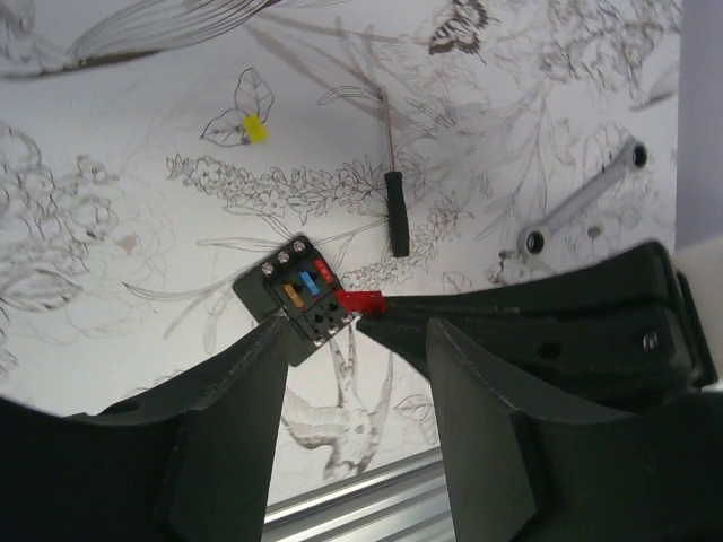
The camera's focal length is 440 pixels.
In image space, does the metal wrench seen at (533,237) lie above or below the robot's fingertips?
Above.
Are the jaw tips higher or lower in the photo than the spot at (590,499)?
Higher.
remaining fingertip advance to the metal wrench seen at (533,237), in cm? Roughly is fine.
25 centimeters.
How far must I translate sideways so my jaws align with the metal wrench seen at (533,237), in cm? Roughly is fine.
Right: 19 centimeters.
